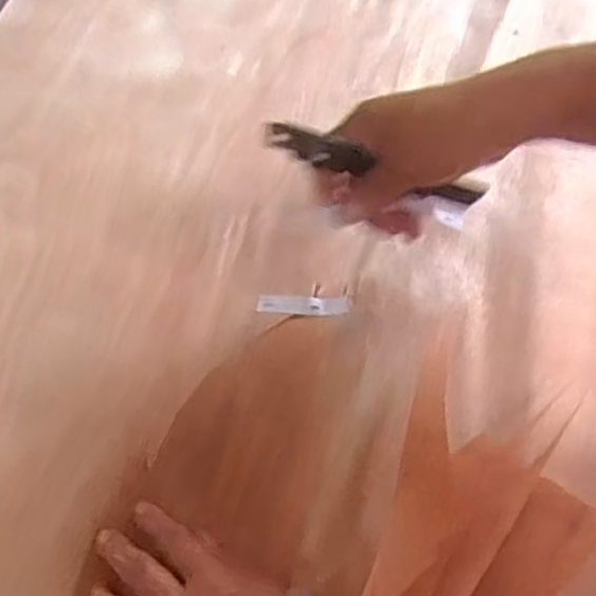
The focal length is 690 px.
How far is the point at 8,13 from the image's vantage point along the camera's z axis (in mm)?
612

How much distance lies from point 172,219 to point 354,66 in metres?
0.213

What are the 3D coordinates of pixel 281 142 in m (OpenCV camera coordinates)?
(-0.009, -0.085, 0.380)

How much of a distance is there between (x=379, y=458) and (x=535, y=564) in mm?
108

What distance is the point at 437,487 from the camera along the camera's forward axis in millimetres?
387

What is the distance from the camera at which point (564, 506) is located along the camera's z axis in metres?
0.405

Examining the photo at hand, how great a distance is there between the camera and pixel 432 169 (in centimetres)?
38.7

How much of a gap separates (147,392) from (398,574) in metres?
0.196

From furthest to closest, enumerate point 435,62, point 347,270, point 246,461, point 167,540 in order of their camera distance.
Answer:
point 435,62 > point 347,270 > point 246,461 > point 167,540

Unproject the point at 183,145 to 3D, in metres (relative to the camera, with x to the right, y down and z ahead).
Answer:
(-0.091, -0.122, 0.556)

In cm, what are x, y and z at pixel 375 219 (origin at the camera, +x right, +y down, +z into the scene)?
(4.6, -4.6, 41.2)

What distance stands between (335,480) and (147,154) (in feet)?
0.957

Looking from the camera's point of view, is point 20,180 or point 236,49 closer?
point 20,180

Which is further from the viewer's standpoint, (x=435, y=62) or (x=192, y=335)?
(x=435, y=62)

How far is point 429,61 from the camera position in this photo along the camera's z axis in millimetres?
595

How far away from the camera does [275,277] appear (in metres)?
0.492

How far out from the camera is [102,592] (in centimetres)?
37.4

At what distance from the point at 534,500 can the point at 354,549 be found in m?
0.110

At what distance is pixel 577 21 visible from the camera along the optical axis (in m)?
0.630

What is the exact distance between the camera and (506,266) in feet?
1.649

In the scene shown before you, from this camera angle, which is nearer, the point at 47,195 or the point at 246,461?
the point at 246,461

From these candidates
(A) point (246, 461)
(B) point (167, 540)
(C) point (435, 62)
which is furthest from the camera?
(C) point (435, 62)

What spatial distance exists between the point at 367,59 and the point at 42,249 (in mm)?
311
